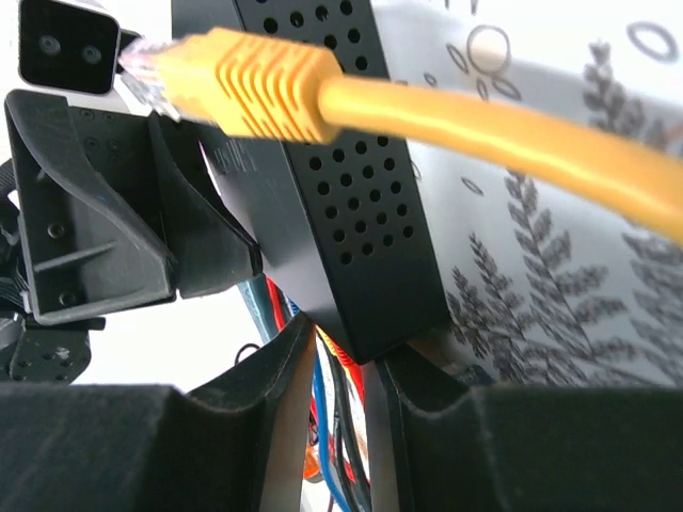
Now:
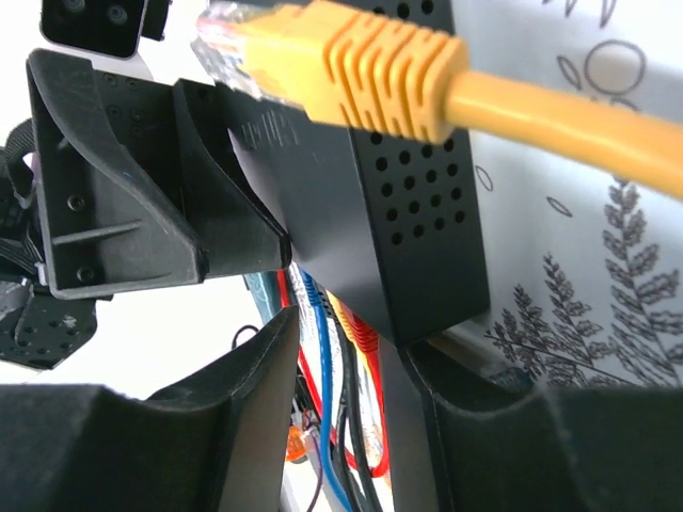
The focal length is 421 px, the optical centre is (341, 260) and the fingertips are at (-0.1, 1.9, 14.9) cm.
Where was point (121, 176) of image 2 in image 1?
[94, 200]
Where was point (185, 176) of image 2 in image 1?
[160, 197]
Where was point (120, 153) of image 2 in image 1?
[94, 179]
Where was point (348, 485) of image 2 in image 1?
[350, 498]
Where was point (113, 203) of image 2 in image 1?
[91, 227]
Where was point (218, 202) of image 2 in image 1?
[193, 219]
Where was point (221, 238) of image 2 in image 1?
[198, 253]
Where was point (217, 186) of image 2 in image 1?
[191, 204]
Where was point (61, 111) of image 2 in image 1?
[37, 144]
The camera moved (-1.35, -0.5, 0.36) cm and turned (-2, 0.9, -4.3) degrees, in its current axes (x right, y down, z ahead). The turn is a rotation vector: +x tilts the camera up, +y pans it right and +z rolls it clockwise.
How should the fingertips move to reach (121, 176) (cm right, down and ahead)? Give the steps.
Match in image 1: (94, 200)
Lens distortion: small
Corrected for the turn = (94, 200) rotated by (2, -0.9, 4.3) degrees = (89, 165)
Parallax in x = 89 - 121 = -32 px
Pixels from centre = 89 - 341 = -252 px
Depth = (focal length * move right - pixels from centre * move ahead) / parallax = (421 * (-1.35) - (-252) * 0.36) / (-32) = (-568.35 - (-90.72)) / (-32) = -477.63 / (-32) = 14.9 cm
Right of the camera = (x - centre x) * depth / focal length = (121 - 341) * 14.9 / 421 = -7.8 cm
Down from the camera = (y - centre y) * depth / focal length = (176 - 260) * 14.9 / 421 = -3.0 cm
From the fingertips = (right, down, depth) - fingertips = (-7.8, -3.0, 14.9) - (-0.1, 1.9, 14.9) = (-7.7, -4.9, 0.0) cm
Between the fingers? no
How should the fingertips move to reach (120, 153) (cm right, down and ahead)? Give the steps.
Match in image 1: (94, 179)
Lens distortion: small
Corrected for the turn = (94, 179) rotated by (2, -0.9, 4.3) degrees = (90, 144)
Parallax in x = 90 - 120 = -30 px
Pixels from centre = 90 - 341 = -251 px
Depth = (focal length * move right - pixels from centre * move ahead) / parallax = (421 * (-1.35) - (-251) * 0.36) / (-30) = (-568.35 - (-90.36)) / (-30) = -477.99 / (-30) = 15.9 cm
Right of the camera ~ -8.5 cm
Down from the camera ~ -4.1 cm
From the fingertips = (right, down, depth) - fingertips = (-8.5, -4.1, 15.9) - (-0.1, 1.9, 14.9) = (-8.4, -6.0, 1.0) cm
Between the fingers? no
